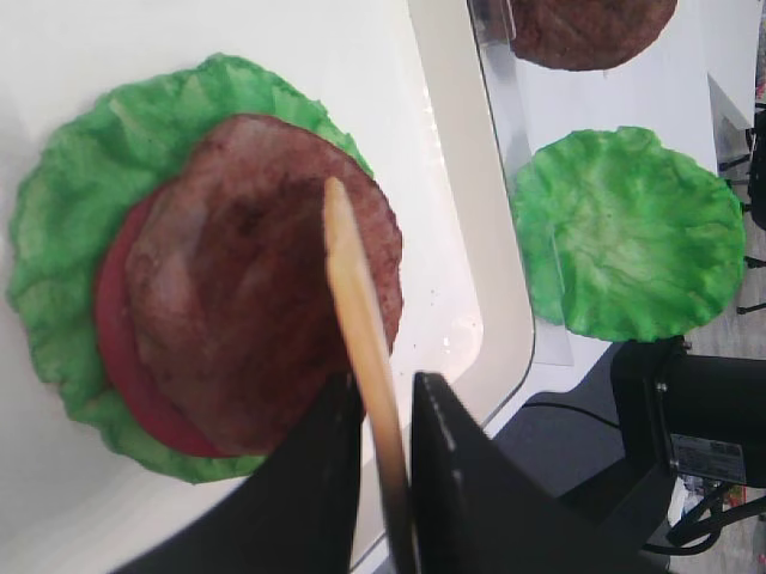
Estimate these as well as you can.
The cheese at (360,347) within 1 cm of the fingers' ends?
No

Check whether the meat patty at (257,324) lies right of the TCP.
No

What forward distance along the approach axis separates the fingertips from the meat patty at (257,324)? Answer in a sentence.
The fingertips would draw even with the meat patty at (257,324) after a forward move of 27 mm.

